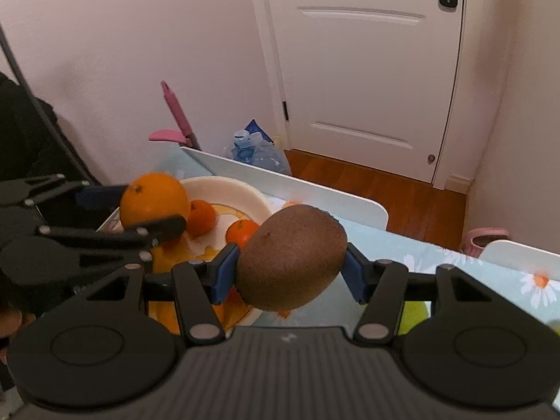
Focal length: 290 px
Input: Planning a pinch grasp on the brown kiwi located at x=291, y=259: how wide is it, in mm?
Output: about 56 millimeters
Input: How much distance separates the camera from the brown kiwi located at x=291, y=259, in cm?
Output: about 11.7 centimeters
